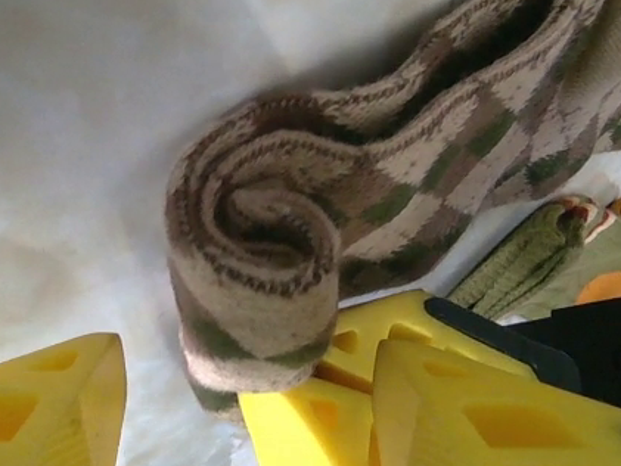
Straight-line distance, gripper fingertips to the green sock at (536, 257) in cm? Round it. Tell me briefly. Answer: Around 17 cm, I'd say.
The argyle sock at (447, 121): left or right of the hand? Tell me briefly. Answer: Going by the photo, right.
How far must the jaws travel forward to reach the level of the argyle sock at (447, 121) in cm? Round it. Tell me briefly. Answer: 3 cm in the pointing direction.
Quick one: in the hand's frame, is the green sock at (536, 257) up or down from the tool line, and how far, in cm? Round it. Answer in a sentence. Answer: You'd move 6 cm down.
